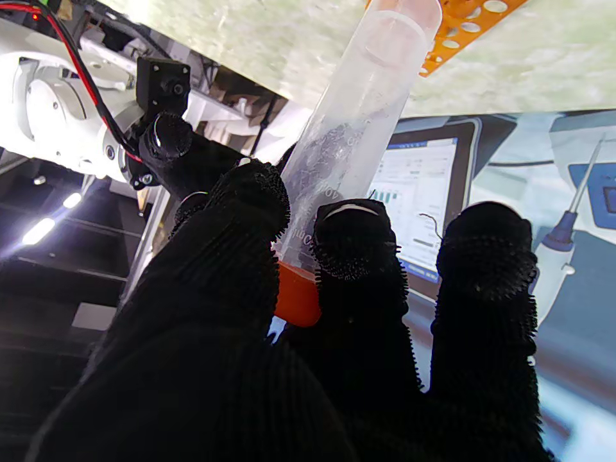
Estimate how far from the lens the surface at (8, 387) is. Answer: 2.99 metres or so.
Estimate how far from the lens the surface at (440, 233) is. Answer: 0.71 metres or so.
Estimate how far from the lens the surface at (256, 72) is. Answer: 0.82 metres or so.
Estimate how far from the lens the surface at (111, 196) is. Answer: 4.28 metres or so.
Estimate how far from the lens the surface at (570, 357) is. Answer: 0.49 metres or so.
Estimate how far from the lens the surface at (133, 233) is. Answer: 4.30 metres or so.
